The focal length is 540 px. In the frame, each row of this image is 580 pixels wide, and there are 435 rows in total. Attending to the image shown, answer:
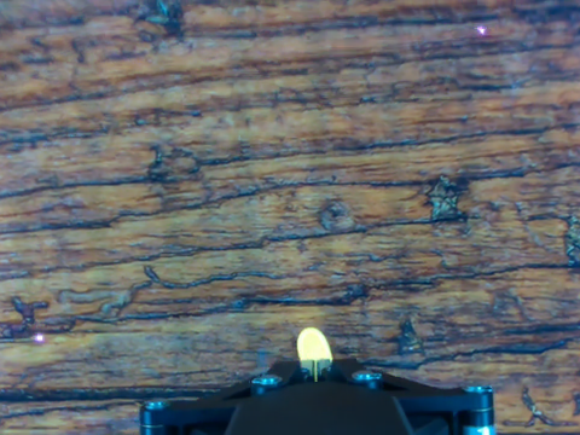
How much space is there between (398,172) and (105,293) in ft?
0.560

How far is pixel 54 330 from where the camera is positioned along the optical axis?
0.303 m

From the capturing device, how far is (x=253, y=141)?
29.4cm

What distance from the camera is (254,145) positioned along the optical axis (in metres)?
0.294

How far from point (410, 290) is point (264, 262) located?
81 millimetres

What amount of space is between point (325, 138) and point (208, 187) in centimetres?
6.8

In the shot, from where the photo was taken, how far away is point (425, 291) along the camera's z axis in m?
0.294

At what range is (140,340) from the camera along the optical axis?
301 millimetres

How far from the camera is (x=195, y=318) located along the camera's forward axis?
299 millimetres

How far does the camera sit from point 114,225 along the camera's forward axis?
0.299 meters

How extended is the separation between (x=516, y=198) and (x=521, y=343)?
8.0cm

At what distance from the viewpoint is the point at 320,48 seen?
0.949ft

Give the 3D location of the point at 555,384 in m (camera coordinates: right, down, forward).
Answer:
(0.147, 0.093, 0.294)

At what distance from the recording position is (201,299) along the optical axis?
299 millimetres

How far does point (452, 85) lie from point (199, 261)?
16.5 cm

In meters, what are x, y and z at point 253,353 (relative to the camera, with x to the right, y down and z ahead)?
(-0.020, 0.074, 0.299)

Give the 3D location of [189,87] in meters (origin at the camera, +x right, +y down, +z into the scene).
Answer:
(-0.053, -0.068, 0.293)

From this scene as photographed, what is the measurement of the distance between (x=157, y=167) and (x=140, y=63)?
5.5 centimetres
